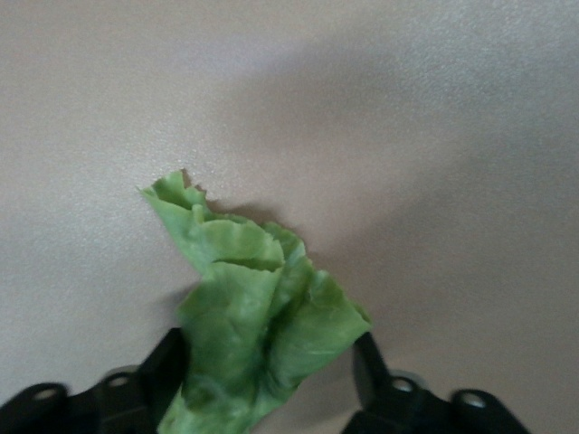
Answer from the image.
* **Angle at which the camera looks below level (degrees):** 78
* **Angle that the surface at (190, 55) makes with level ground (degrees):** 0
